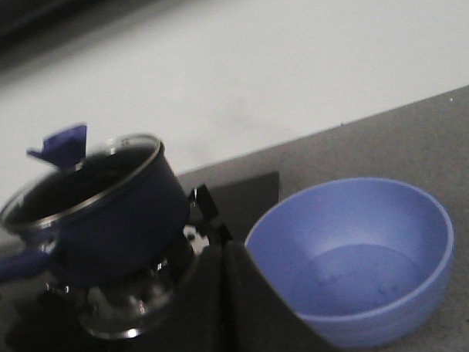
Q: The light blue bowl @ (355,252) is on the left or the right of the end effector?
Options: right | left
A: right
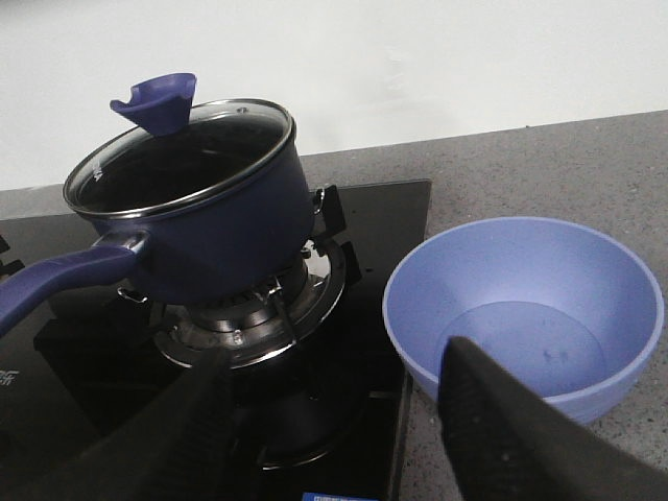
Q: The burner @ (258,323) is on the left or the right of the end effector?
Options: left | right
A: left
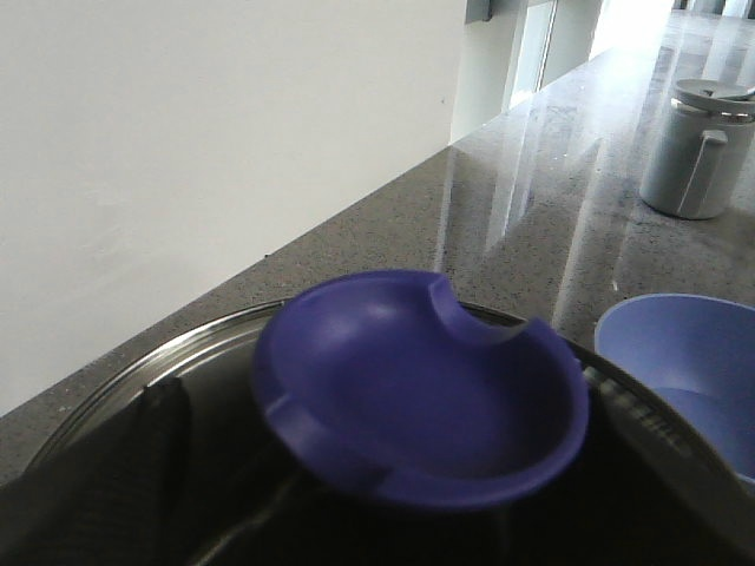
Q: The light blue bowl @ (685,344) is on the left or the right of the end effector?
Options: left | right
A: right
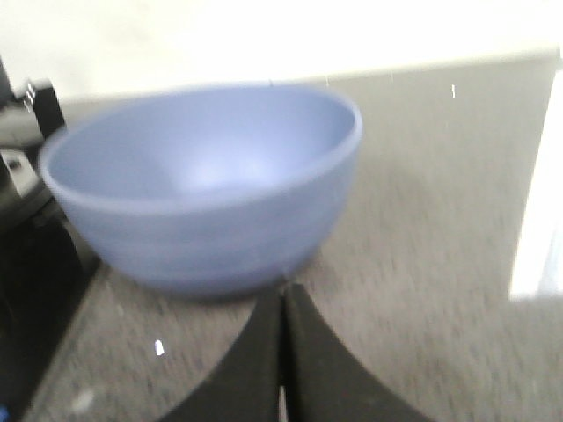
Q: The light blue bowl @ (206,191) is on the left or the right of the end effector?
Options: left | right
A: left
